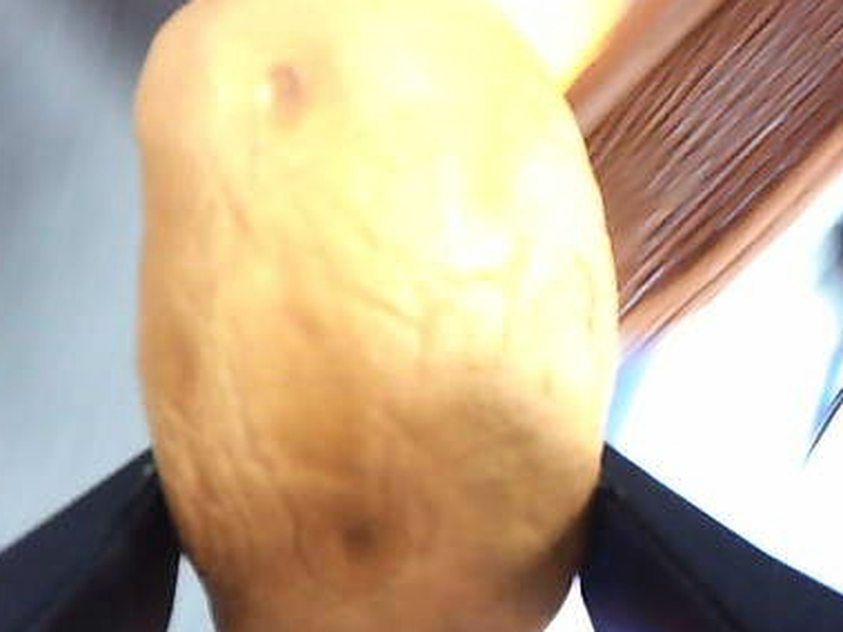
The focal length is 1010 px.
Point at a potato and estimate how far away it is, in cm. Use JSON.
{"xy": [372, 332], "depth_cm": 10.0}
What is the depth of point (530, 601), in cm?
12.1
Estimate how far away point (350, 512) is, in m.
0.109
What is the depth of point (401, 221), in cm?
9.8
